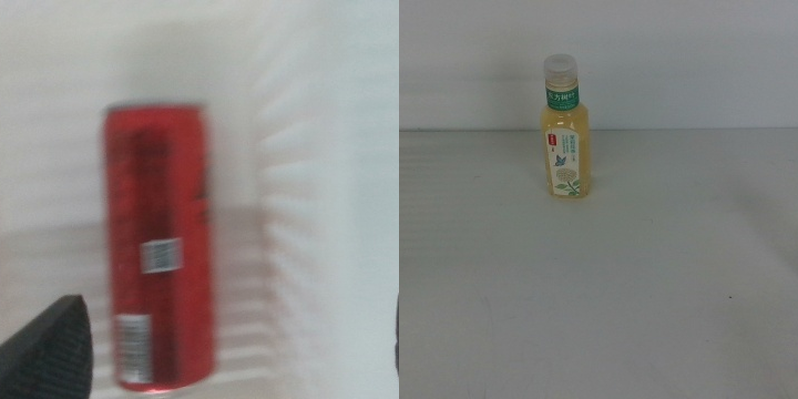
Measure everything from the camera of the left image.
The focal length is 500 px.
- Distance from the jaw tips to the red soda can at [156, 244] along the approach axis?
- 3.8 inches.
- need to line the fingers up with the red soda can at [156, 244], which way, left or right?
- Left.
